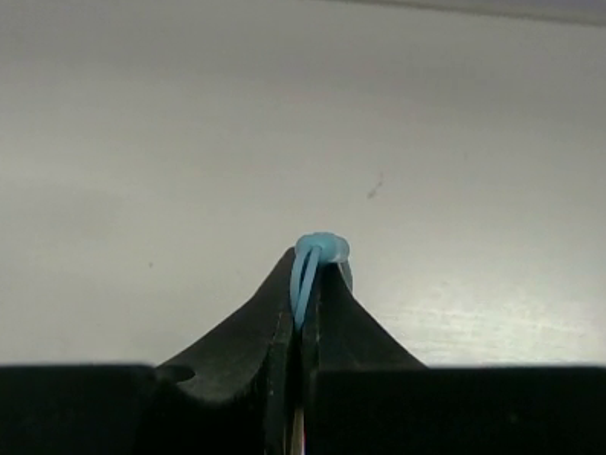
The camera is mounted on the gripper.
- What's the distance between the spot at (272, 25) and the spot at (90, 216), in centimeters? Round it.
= 24
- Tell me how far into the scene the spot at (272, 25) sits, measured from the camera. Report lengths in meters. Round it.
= 0.57
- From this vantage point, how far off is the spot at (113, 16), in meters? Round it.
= 0.59
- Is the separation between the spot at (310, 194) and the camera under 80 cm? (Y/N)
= Y
